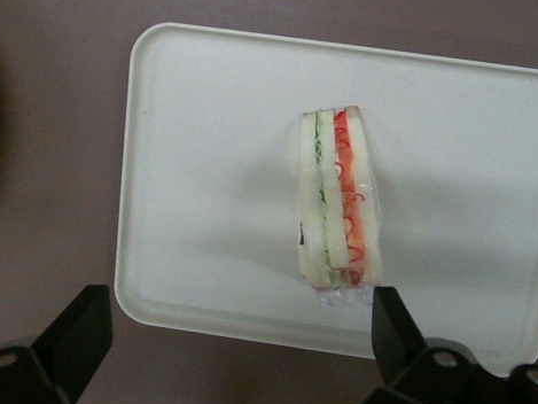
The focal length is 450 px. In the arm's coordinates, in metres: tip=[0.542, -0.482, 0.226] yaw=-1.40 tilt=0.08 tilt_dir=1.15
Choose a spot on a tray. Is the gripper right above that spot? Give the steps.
Tray: pixel (480, 146)
Where the gripper would land: (279, 178)
Offset right in the image ≈ 0.167 m
Offset up in the image ≈ 0.027 m
Image right, in the arm's axes = (cos(yaw), sin(yaw)) = (cos(-1.40), sin(-1.40)) = (0.170, -0.985)
Image up, in the arm's axes = (-sin(yaw), cos(yaw)) = (0.985, 0.170)
Move = offset right × image right + offset up × image up = 0.167 × (0.170, -0.985) + 0.027 × (0.985, 0.170) = (0.055, -0.160) m
Target = tip + move = (0.542, -0.482) + (0.055, -0.160) = (0.597, -0.642) m
Length of the move = √(0.055² + (-0.160)²) = 0.169 m
Lined up (within 0.02 m)? 0.169 ≥ 0.02, so no
